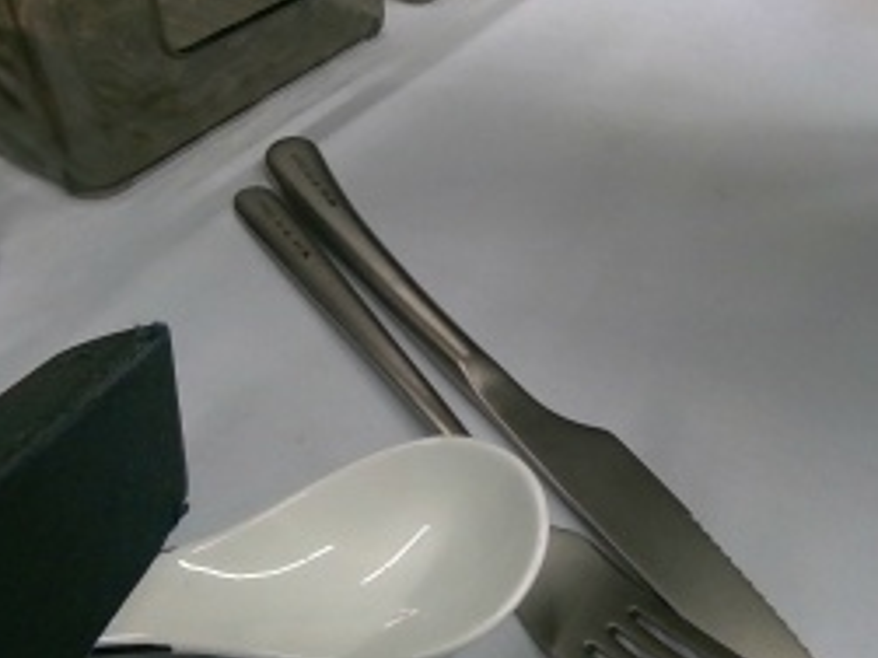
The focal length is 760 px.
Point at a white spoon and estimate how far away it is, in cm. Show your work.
Location: (355, 582)
Edge pixels: (198, 653), (540, 492)
Apparent size = √((540 - 198)² + (653 - 492)²) = 378 px
Actual size ≈ 6.5 cm
Distance = focal length · actual size / apparent size = 760 · 6.5 / 378 = 13.1 cm
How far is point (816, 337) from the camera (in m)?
0.22
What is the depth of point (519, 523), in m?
0.14
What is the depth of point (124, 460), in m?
0.07
